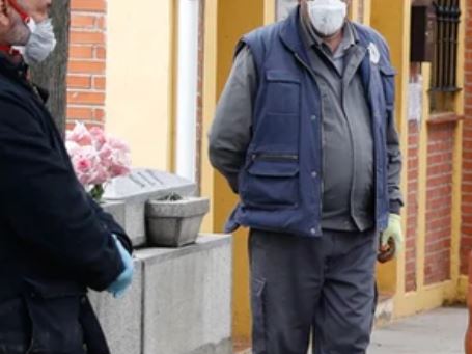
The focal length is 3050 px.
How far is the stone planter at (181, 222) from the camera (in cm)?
1340.1
